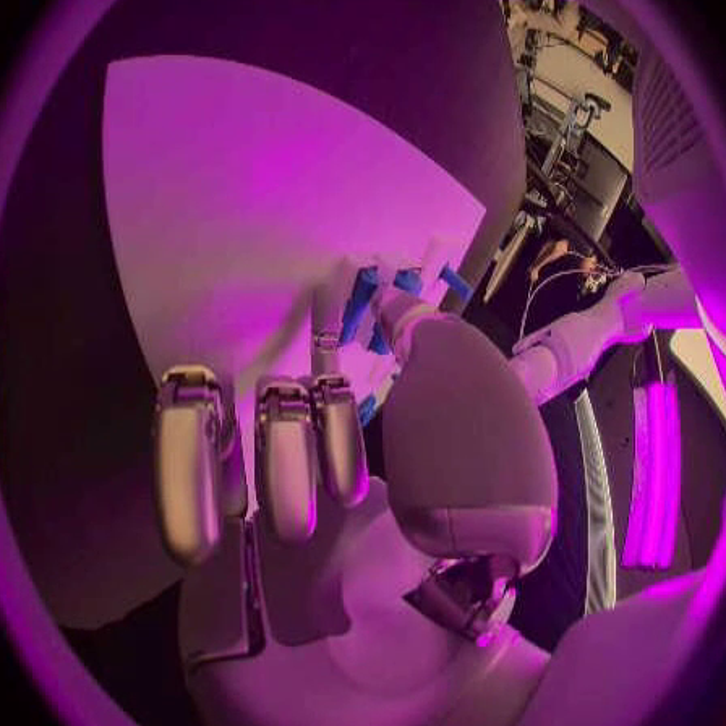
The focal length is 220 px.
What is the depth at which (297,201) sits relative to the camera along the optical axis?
0.273ft

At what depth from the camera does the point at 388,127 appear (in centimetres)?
8.8

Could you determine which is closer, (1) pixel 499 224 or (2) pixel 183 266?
(2) pixel 183 266

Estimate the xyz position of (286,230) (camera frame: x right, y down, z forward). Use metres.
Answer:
(-0.035, -0.048, 0.088)

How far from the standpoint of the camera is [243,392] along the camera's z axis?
0.420 ft

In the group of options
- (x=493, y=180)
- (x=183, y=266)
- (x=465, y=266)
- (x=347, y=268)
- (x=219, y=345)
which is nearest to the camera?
(x=183, y=266)

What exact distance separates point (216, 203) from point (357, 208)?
75 millimetres

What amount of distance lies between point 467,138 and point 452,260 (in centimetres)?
15.0

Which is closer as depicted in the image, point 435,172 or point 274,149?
point 274,149

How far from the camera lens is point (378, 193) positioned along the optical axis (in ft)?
0.374

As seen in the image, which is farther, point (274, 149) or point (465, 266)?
point (465, 266)

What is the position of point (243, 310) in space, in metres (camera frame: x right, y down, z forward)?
(-0.058, -0.020, 0.095)

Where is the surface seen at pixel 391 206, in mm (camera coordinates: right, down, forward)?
(19, -82, 128)

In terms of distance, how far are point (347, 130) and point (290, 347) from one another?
0.349ft

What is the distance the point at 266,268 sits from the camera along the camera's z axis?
0.303 feet

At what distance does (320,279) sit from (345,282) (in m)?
0.017

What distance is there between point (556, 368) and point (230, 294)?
480 mm

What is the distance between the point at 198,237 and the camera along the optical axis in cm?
6.1

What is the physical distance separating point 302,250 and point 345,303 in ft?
0.148

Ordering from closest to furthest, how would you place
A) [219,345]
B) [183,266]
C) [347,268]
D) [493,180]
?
[183,266]
[219,345]
[347,268]
[493,180]

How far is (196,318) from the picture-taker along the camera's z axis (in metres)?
0.078

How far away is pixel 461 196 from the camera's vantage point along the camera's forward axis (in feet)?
0.619

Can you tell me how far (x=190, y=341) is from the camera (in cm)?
8.0
